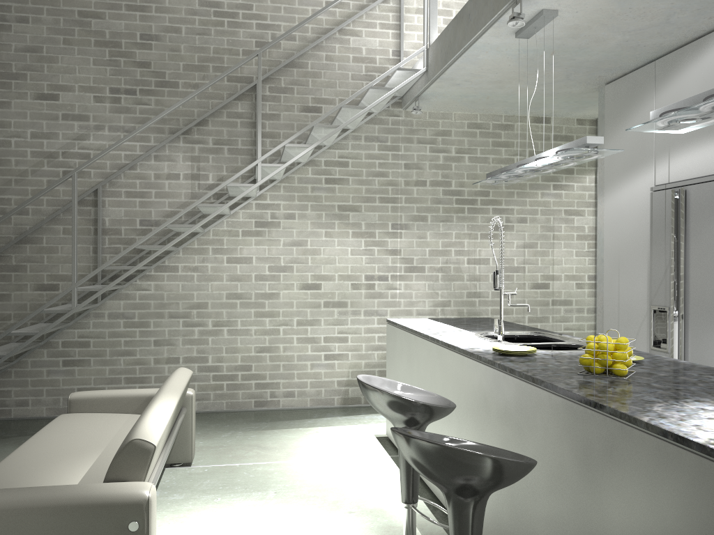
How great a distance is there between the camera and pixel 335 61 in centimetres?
613

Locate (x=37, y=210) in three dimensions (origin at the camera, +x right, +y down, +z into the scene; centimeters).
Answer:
(-293, -53, 566)

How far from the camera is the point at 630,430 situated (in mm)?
1856

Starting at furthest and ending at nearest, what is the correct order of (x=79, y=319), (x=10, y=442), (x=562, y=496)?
(x=79, y=319), (x=10, y=442), (x=562, y=496)

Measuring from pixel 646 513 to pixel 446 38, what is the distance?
3962 millimetres

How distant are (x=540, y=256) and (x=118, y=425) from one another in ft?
14.7

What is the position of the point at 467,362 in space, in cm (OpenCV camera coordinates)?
(58, 50, 323)

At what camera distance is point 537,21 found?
3.89 meters

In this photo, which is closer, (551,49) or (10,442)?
(551,49)

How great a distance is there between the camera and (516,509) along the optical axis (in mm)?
2642

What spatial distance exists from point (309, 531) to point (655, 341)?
2943 millimetres

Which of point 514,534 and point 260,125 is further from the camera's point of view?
point 260,125

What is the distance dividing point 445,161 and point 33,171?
3.93 m

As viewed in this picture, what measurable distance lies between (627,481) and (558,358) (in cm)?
114

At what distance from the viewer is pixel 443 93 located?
5.68m

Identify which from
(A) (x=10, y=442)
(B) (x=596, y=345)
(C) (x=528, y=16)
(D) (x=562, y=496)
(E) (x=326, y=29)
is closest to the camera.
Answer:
(D) (x=562, y=496)

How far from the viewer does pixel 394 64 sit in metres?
6.24

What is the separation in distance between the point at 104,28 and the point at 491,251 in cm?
433

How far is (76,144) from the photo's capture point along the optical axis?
5.72 metres

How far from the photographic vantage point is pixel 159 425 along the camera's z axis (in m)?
2.80

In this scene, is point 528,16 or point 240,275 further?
point 240,275

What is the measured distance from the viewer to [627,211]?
501cm

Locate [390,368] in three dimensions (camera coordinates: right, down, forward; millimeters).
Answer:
(267, 817, 4977)
